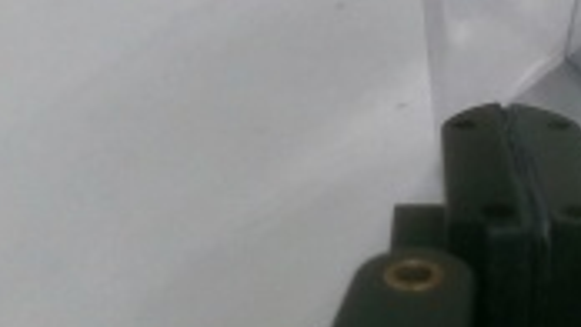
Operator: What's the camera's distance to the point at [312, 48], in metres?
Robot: Roughly 0.178 metres.
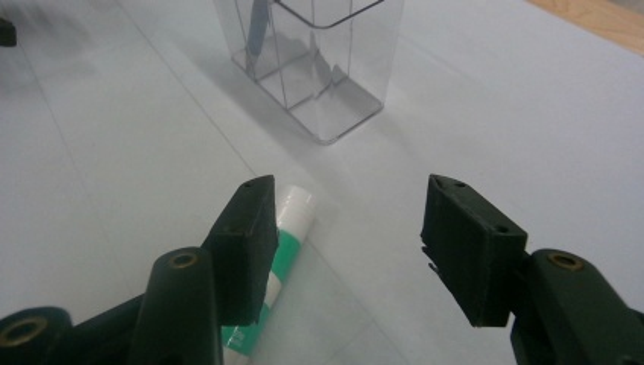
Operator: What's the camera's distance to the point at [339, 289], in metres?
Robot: Roughly 0.173 metres.
